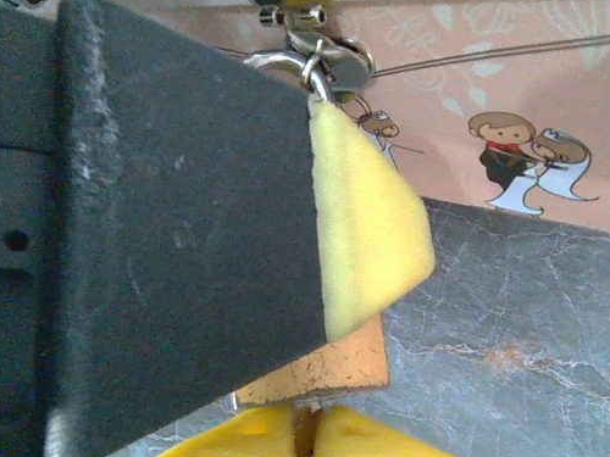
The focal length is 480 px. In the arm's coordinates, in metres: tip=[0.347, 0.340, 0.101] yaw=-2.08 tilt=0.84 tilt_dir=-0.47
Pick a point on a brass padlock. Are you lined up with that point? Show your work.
Brass padlock: pixel (323, 362)
Spot straight below the gripper: (323, 435)
Gap right in the image ~ 0.003 m
Gap up in the image ~ 0.012 m
Image right, in the arm's axes = (cos(yaw), sin(yaw)) = (cos(-2.08), sin(-2.08)) = (-0.487, -0.873)
Image up, in the arm's axes = (-sin(yaw), cos(yaw)) = (0.873, -0.487)
Move = gap right * image right + gap up * image up = 0.003 * (-0.487, -0.873) + 0.012 * (0.873, -0.487) = (0.009, -0.008) m
Target = tip + move = (0.347, 0.340) + (0.009, -0.008) = (0.356, 0.332) m
Distance to move = sqrt(0.009**2 + (-0.008)**2) = 0.012 m
Lined up (within 0.02 m)? 0.012 < 0.02, so yes
